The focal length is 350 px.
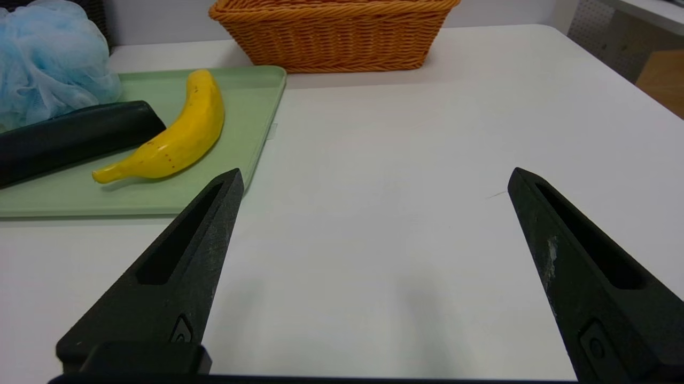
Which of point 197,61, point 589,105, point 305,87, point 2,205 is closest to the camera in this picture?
point 2,205

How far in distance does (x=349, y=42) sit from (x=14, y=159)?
1.133 feet

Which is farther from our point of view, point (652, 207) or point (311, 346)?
point (652, 207)

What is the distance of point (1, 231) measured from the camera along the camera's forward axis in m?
0.26

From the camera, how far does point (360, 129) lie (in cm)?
34.3

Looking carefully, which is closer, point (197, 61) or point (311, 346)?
point (311, 346)

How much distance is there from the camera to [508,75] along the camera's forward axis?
415mm

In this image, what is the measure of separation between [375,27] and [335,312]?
324 millimetres

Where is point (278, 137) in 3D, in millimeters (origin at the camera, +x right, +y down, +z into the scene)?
(-66, -56, 341)

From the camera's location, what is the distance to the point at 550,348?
177 mm

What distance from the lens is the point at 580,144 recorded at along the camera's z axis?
0.30 metres

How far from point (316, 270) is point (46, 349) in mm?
157

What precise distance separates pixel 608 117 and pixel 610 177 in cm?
10.3

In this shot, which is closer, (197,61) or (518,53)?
(518,53)

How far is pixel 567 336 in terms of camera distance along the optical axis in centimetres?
8.3

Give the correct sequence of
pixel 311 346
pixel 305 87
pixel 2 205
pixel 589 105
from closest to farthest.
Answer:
pixel 311 346 < pixel 2 205 < pixel 589 105 < pixel 305 87

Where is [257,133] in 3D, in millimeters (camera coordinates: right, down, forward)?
(-87, -61, 347)

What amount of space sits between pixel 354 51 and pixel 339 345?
1.148 feet

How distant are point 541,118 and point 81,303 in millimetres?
404

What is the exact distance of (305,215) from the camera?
26.0 cm

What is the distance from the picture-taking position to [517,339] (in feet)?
0.59

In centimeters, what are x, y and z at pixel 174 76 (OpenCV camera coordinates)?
(-22.7, -15.7, 45.8)

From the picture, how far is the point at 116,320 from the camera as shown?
63mm
